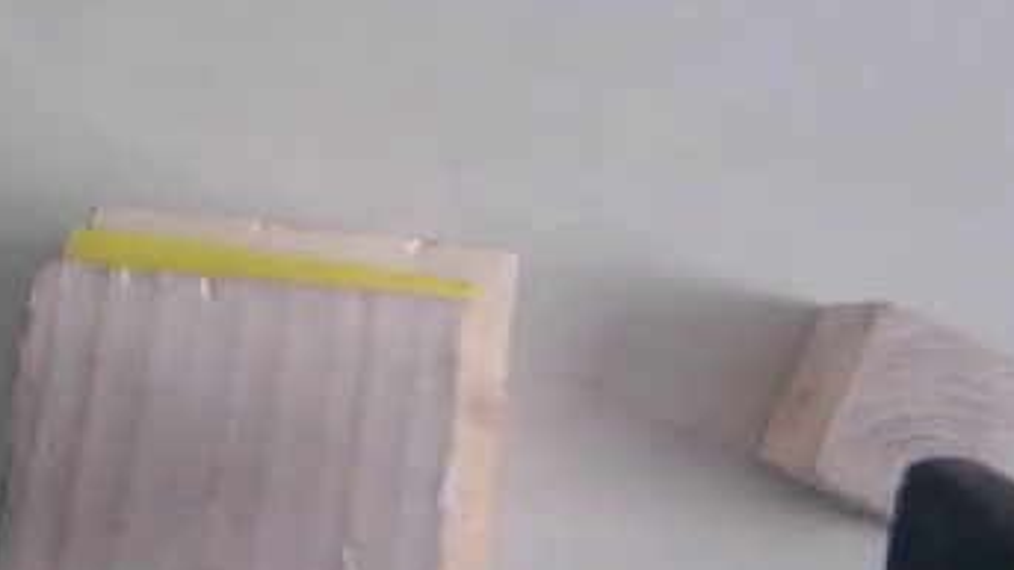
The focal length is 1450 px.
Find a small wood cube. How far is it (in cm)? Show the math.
Position in the image: (891, 391)
Edges: (867, 510), (948, 333)
Span in pixels = sqrt((948 - 867)^2 + (510 - 333)^2) = 195 px
Physical span ≈ 4.0 cm
Depth = focal length * physical span / span in pixels = 1450 * 4.0 / 195 = 29.7 cm
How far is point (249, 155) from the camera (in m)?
0.35
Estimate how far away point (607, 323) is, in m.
0.35
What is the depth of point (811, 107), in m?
0.35
